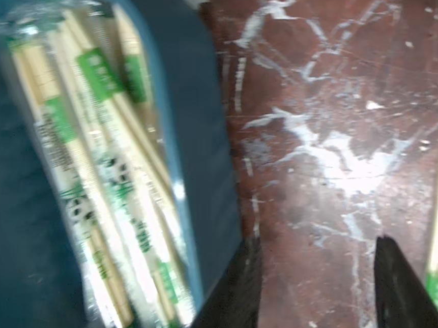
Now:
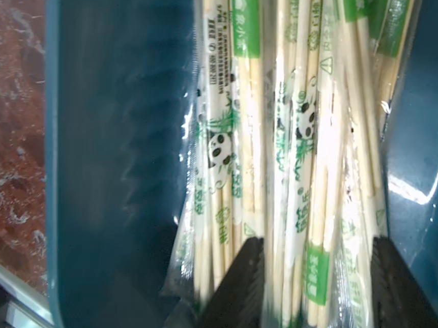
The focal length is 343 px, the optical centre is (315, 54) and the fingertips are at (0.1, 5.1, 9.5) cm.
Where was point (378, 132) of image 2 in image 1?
[166, 162]
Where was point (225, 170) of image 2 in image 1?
[89, 223]
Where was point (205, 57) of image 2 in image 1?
[44, 150]
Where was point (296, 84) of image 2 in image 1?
[102, 148]
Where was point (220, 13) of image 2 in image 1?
[47, 119]
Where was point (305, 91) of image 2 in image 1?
[109, 151]
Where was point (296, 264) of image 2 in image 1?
[155, 278]
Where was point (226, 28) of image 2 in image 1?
[53, 127]
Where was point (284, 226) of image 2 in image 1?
[133, 251]
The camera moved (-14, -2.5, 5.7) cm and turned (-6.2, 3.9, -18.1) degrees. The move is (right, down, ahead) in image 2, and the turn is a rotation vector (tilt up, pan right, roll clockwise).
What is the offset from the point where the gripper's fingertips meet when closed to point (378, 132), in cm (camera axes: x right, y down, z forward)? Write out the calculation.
Same point in image 1: (166, 162)
Lens distortion: small
Corrected for the turn = (166, 162) rotated by (6.2, -3.9, 18.1) degrees = (120, 71)
Disparity in x = 120 - 378 = -258 px
Pixels from centre = 120 - 315 = -195 px
Depth = (focal length · move right - pixels from centre · move ahead) / disparity = (343 · (-14) - (-195) · 5.7) / (-258) = (-4802 - (-1111.5)) / (-258) = -3690.5 / (-258) = 14.3 cm
Right of the camera ≈ 2.6 cm
Down from the camera ≈ 3.0 cm
From the fingertips = (right, down, depth) - fingertips = (2.6, 3.0, 14.3) - (0.1, 5.1, 9.5) = (2.5, -2.1, 4.8) cm
Between the fingers? no
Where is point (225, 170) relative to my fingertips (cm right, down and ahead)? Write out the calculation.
Same point in image 1: (89, 223)
Lens distortion: small
Corrected for the turn = (89, 223) rotated by (6.2, -3.9, 18.1) degrees = (26, 105)
Disparity in x = 26 - 225 = -199 px
Pixels from centre = 26 - 315 = -289 px
Depth = (focal length · move right - pixels from centre · move ahead) / disparity = (343 · (-14) - (-289) · 5.7) / (-199) = (-4802 - (-1647.3)) / (-199) = -3154.7 / (-199) = 15.9 cm
Right of the camera ≈ -4.2 cm
Down from the camera ≈ 5.0 cm
From the fingertips = (right, down, depth) - fingertips = (-4.2, 5.0, 15.9) - (0.1, 5.1, 9.5) = (-4.3, -0.1, 6.4) cm
Between the fingers? no
